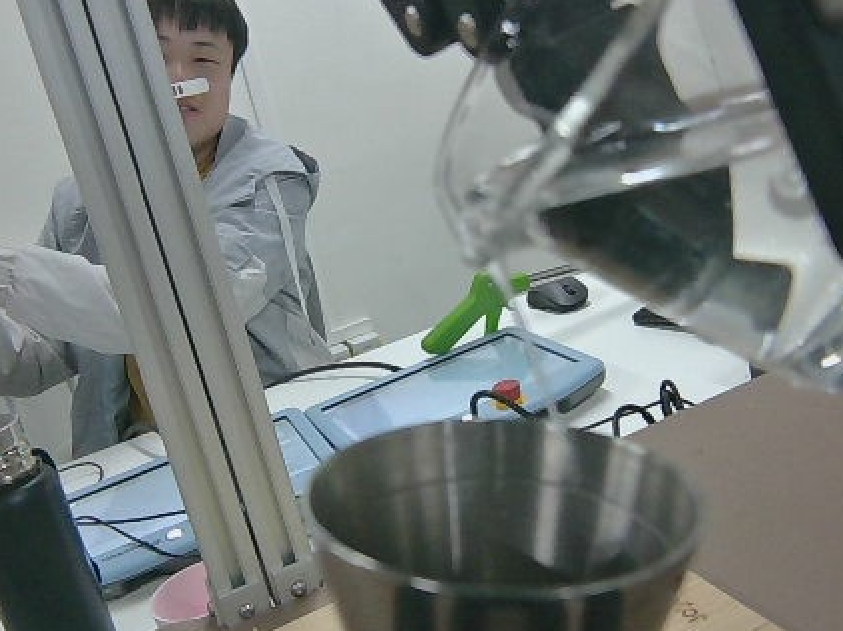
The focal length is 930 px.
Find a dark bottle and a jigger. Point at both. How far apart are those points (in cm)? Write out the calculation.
Dark bottle: pixel (14, 512), depth: about 64.6 cm
Jigger: pixel (505, 558), depth: about 19.1 cm
Offset in the image plane: about 31.0 cm
Depth offset = 64.6 - 19.1 = 45.5 cm
Straight-line distance = sqrt(offset in the image plane^2 + depth offset^2) = sqrt(31.0^2 + 45.5^2) = 55.1 cm
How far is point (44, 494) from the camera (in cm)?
66.3
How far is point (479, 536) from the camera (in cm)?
19.1
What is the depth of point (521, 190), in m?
0.127
